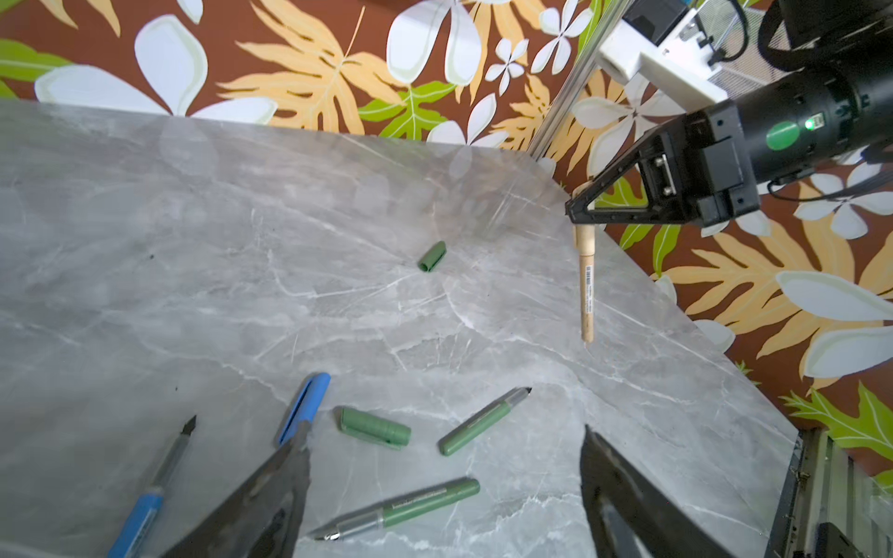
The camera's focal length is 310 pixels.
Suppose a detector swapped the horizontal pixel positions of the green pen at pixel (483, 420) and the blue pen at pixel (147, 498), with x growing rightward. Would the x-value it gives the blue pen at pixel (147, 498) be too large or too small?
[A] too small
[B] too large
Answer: B
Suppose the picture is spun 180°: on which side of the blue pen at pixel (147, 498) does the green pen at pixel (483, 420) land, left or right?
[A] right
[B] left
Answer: B
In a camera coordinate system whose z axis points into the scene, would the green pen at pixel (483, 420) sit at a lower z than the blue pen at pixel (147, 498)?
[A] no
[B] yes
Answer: A
